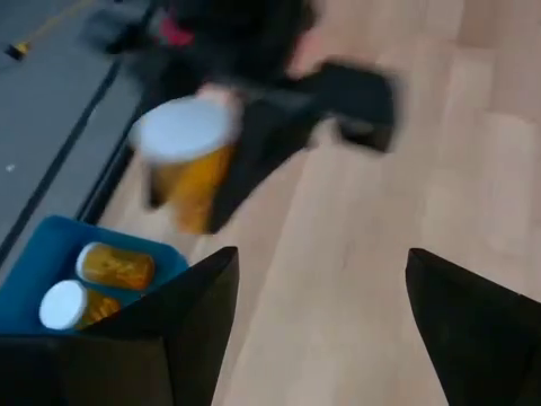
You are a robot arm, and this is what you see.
Q: Relative to my fingertips, how far to the side is the white cap at <63, 303>? Reply in plain English.
A: Close to 22.0 cm to the left.
Q: How much more forward travel do the fingers need to be level with the white cap at <63, 303>? Reply in plain English.
A: 18.9 cm ahead.
Q: For the gripper to line up with the white cap at <63, 303>, what vertical move in the gripper's frame is needed? Reply in plain English.
A: 14.5 cm down in the tool frame.
